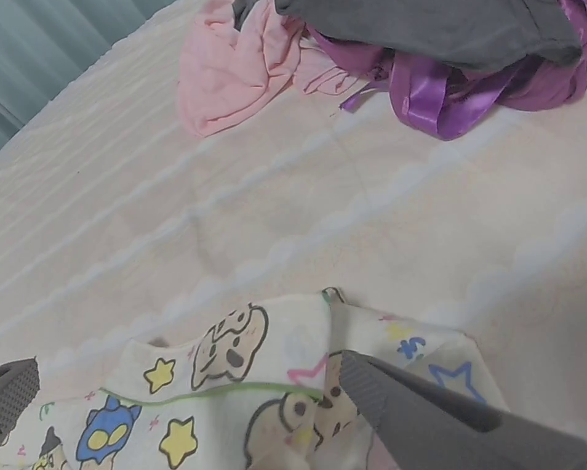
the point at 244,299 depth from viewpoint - 191mm.
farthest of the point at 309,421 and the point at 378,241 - The point at 378,241.
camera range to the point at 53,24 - 877mm.
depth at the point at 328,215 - 205mm.
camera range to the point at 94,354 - 199mm.
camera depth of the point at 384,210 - 193mm.
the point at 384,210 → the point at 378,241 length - 20mm.
